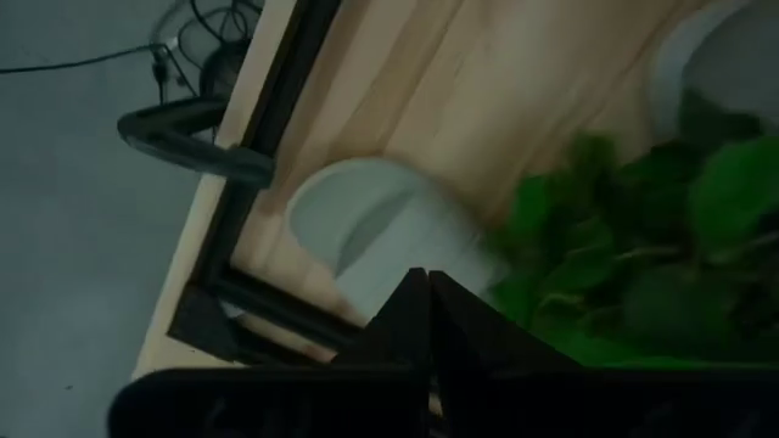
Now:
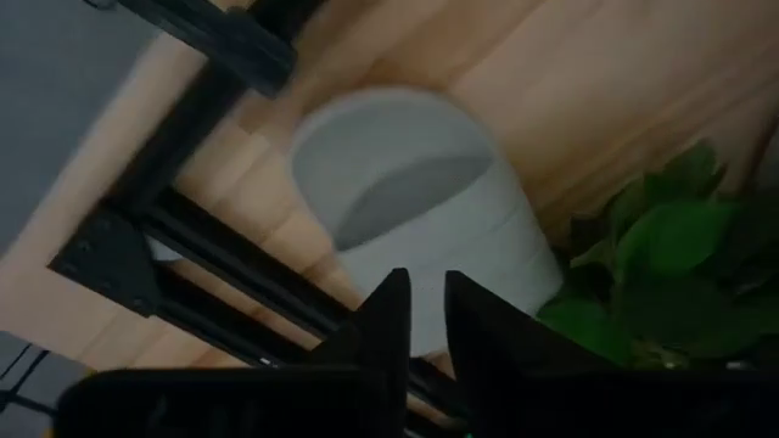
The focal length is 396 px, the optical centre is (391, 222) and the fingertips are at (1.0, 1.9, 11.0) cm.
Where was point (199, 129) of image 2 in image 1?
[235, 223]
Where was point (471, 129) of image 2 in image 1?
[404, 173]
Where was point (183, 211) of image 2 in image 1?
[237, 278]
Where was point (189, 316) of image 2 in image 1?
[258, 357]
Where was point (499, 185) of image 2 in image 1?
[429, 202]
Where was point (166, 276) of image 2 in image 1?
[237, 330]
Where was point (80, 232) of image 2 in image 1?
[180, 307]
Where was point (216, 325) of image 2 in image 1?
[276, 360]
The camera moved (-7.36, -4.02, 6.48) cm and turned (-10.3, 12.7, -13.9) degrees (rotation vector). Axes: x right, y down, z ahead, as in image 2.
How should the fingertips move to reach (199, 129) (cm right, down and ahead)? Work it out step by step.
In image 1: (235, 223)
Lens distortion: small
Corrected for the turn = (235, 223) rotated by (10.3, -12.7, 13.9) degrees = (131, 92)
Parallax in x = 131 - 199 = -68 px
Pixels from centre = 131 - 391 = -260 px
Depth = (focal length * move right - pixels from centre * move ahead) / parallax = (396 * (-7.36) - (-260) * 6.48) / (-68) = (-2914.56 - (-1684.8)) / (-68) = -1229.76 / (-68) = 18.1 cm
Right of the camera = (x - centre x) * depth / focal length = (199 - 391) * 18.1 / 396 = -8.8 cm
Down from the camera = (y - centre y) * depth / focal length = (129 - 222) * 18.1 / 396 = -4.3 cm
Offset = (right, down, depth) - fingertips = (-8.8, -4.3, 18.1) - (1.0, 1.9, 11.0) = (-9.8, -6.2, 7.1) cm
Would closing now pinch that exact spot? no
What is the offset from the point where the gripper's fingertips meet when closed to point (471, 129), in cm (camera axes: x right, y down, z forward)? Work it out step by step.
In image 1: (404, 173)
Lens distortion: small
Corrected for the turn = (404, 173) rotated by (10.3, -12.7, 13.9) degrees = (336, 91)
Parallax in x = 336 - 471 = -135 px
Pixels from centre = 336 - 391 = -55 px
Depth = (focal length * move right - pixels from centre * move ahead) / parallax = (396 * (-7.36) - (-55) * 6.48) / (-135) = (-2914.56 - (-356.4)) / (-135) = -2558.16 / (-135) = 18.9 cm
Right of the camera = (x - centre x) * depth / focal length = (471 - 391) * 18.9 / 396 = 3.8 cm
Down from the camera = (y - centre y) * depth / focal length = (129 - 222) * 18.9 / 396 = -4.4 cm
Offset = (right, down, depth) - fingertips = (3.8, -4.4, 18.9) - (1.0, 1.9, 11.0) = (2.8, -6.3, 7.9) cm
Would closing now pinch that exact spot? no
